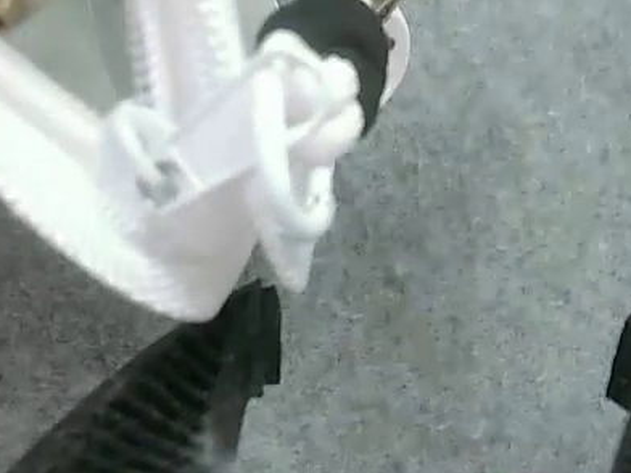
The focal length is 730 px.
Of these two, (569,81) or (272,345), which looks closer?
(272,345)

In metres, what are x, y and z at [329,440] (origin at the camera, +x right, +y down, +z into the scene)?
(0.005, 0.078, 0.285)

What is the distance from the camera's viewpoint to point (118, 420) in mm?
96

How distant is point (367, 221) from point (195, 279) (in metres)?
0.188

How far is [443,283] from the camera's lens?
0.298m

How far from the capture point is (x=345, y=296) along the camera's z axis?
0.287 meters

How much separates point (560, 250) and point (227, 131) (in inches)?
9.98

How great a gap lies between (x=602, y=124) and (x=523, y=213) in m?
0.056

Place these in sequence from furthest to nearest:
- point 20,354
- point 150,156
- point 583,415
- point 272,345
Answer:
point 583,415, point 20,354, point 272,345, point 150,156

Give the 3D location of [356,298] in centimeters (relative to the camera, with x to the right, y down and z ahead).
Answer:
(1.6, 2.4, 28.9)

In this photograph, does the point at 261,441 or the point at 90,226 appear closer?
the point at 90,226

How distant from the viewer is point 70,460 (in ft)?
0.291

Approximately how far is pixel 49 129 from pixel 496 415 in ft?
0.818

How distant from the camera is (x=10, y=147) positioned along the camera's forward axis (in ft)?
0.309

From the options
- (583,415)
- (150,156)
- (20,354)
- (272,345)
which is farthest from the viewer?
(583,415)

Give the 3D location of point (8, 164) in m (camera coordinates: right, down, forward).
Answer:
(-0.039, -0.009, 0.094)

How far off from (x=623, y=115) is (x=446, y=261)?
0.107 meters

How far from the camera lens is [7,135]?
9.4cm

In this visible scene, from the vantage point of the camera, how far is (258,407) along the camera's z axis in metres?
0.279

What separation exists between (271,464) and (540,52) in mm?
202

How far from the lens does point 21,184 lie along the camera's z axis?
94mm

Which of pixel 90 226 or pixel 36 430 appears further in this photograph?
pixel 36 430

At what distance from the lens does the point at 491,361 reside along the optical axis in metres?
0.303
